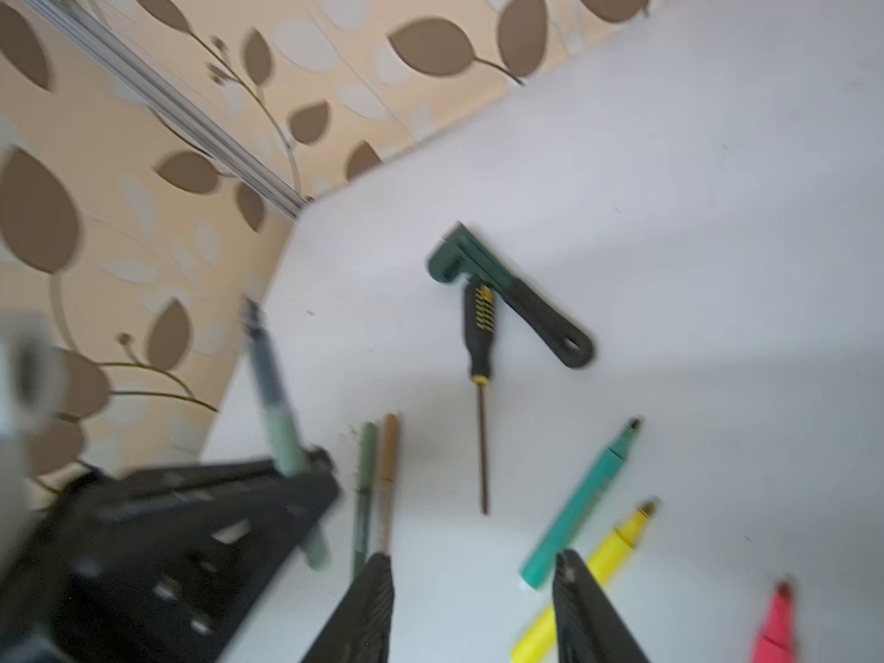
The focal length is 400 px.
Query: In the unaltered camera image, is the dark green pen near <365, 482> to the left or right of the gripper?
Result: left
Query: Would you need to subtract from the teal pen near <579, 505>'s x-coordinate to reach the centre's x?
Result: yes
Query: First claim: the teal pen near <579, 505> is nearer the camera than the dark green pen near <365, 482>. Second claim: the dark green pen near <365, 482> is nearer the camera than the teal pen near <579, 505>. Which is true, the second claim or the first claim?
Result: the first claim
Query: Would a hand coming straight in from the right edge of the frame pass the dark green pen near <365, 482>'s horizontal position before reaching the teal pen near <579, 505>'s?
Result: no
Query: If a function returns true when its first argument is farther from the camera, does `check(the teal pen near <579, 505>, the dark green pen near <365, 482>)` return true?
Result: no
